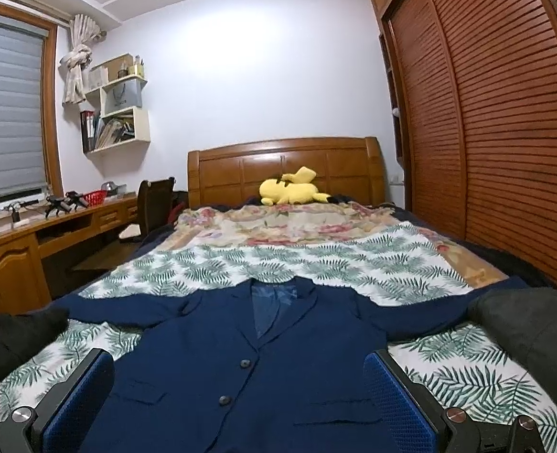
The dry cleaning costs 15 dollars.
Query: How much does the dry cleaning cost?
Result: The dry cleaning costs 15 dollars.
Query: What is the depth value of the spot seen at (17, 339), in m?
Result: 0.40 m.
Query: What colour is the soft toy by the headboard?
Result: Yellow.
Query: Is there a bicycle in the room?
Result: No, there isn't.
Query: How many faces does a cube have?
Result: A cube has six faces.
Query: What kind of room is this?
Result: A bedroom.
